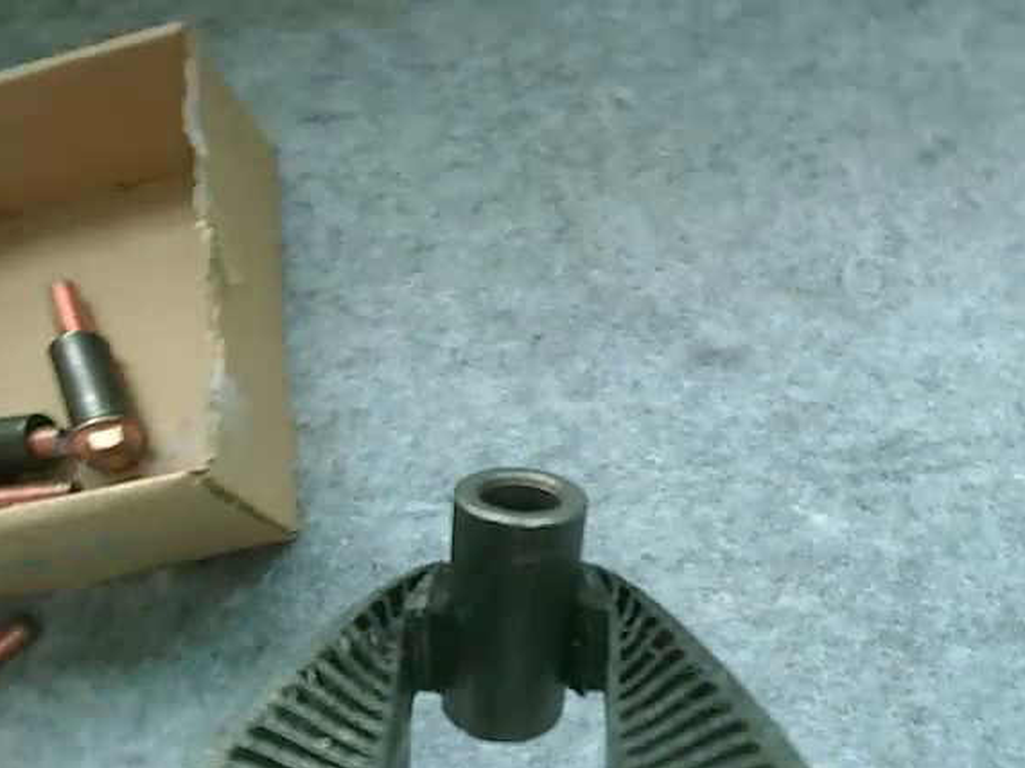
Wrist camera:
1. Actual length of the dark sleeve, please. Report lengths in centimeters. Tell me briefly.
I make the dark sleeve about 3.9 cm.
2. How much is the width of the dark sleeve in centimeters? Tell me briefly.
Roughly 1.8 cm.
